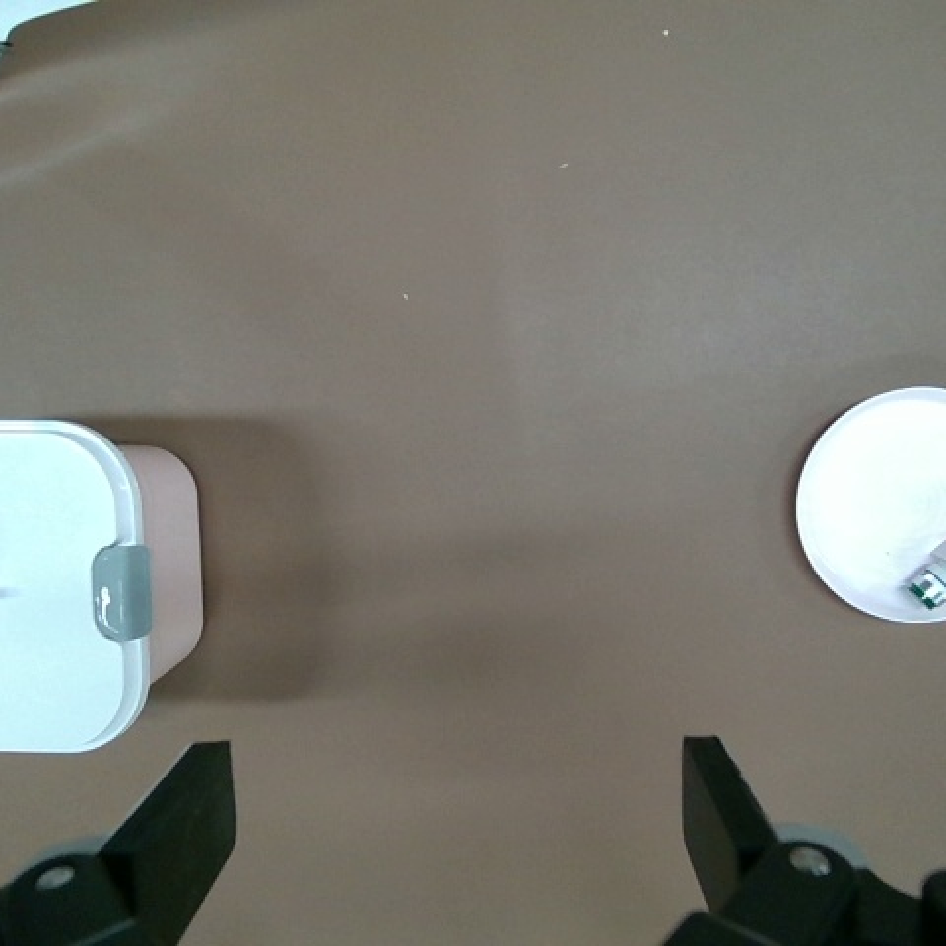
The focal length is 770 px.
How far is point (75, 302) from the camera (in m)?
0.68
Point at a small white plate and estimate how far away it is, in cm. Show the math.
Location: (919, 464)
Endpoints: (921, 389), (921, 621)
Size in pixels = 621 - 389 = 232 px
Physical size: about 18.3 cm
Distance = focal length * physical size / size in pixels = 770 * 18.3 / 232 = 60.7 cm
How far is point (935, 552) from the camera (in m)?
0.60
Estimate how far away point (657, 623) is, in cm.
63.8
